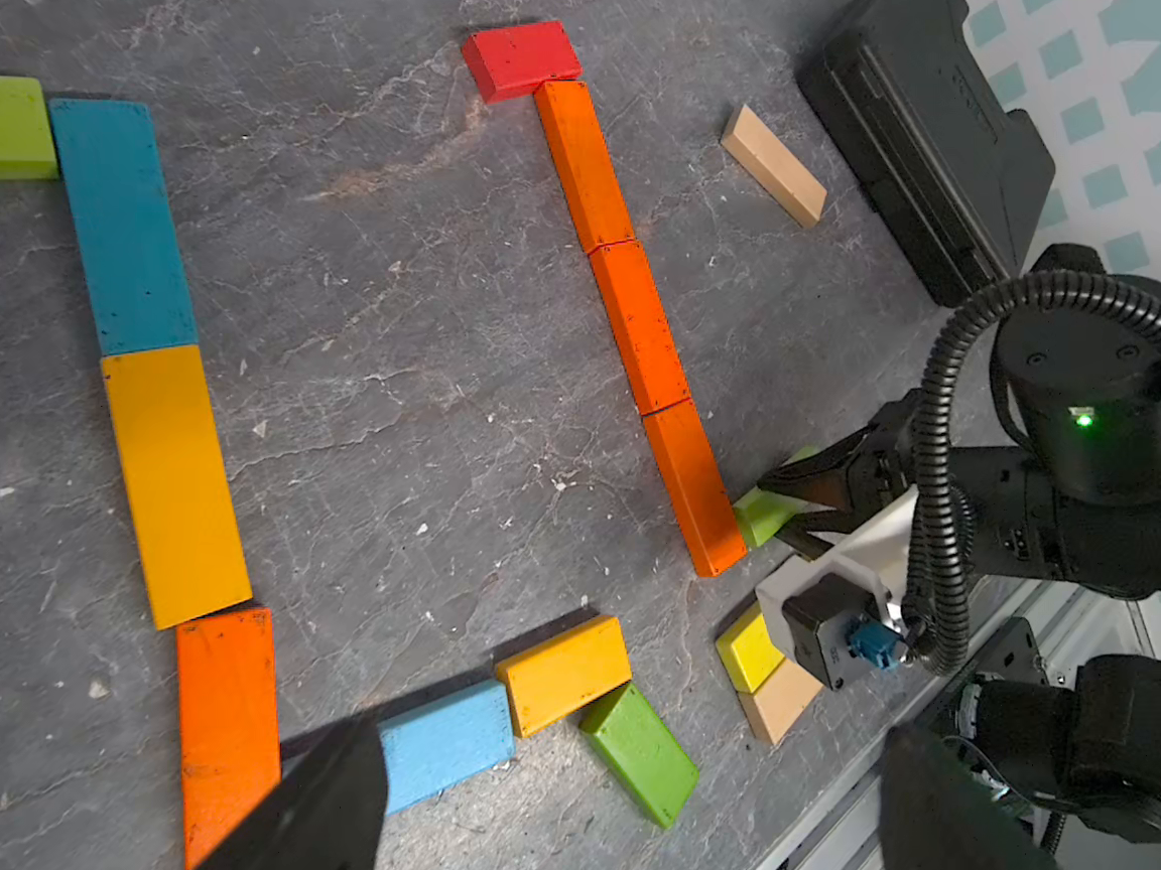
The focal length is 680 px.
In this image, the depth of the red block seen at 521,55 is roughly 361 mm.
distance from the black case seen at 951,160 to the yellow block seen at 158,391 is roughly 519 mm
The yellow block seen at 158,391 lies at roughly 239 mm from the camera.
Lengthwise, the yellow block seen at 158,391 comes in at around 89 mm.
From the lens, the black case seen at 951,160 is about 511 mm away.
